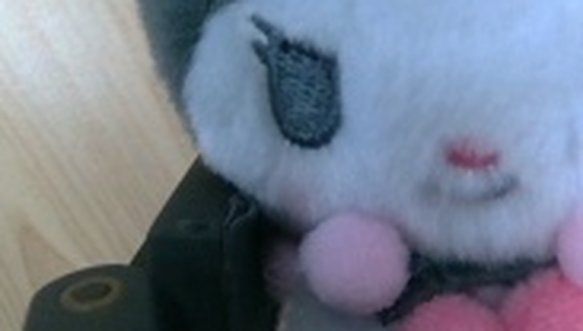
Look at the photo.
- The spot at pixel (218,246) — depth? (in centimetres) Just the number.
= 7.4
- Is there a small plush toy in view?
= Yes
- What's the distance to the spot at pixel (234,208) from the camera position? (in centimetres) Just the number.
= 8.1
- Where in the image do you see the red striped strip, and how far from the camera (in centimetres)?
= Not in view
